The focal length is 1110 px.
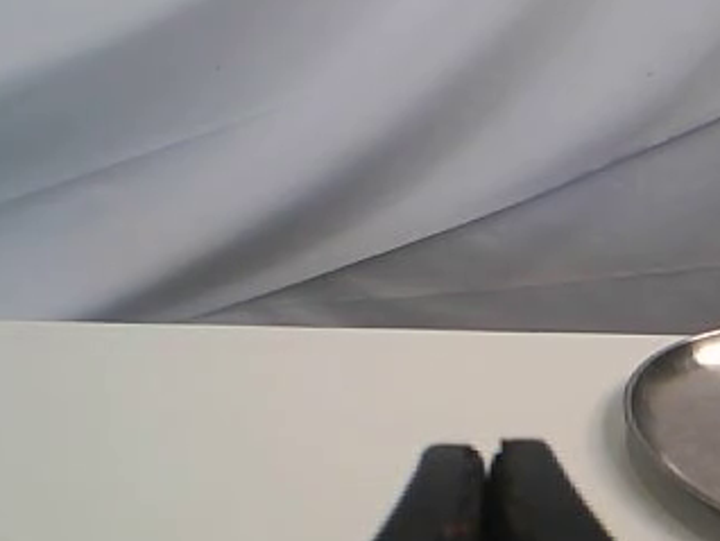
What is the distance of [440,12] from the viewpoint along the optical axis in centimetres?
96.9

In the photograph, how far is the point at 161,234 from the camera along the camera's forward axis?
3.401 ft

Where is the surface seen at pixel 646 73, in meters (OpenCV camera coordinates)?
(0.259, -0.179, 0.989)

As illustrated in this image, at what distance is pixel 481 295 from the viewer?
3.576 ft

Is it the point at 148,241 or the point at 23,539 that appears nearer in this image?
the point at 23,539

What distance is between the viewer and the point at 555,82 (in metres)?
0.996

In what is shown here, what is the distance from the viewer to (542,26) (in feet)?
3.191

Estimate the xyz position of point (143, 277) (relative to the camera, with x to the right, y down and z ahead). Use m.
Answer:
(-0.196, 0.006, 1.048)

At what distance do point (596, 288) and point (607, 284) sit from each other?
1.2 centimetres

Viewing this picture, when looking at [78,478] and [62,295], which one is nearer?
[78,478]

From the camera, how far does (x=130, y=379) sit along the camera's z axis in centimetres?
63.1

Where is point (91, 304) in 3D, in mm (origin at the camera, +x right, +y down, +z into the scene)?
(-242, 31, 1051)

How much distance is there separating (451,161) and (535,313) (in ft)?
0.599

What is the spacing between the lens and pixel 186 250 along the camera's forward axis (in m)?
1.045

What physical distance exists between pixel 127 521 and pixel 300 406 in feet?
0.394

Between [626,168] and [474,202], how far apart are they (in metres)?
0.147

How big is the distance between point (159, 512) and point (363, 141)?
56.2cm

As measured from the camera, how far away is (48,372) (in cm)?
63.9

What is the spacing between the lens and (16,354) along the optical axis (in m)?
0.665

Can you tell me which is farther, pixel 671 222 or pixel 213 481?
pixel 671 222

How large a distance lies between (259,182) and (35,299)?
22.6cm
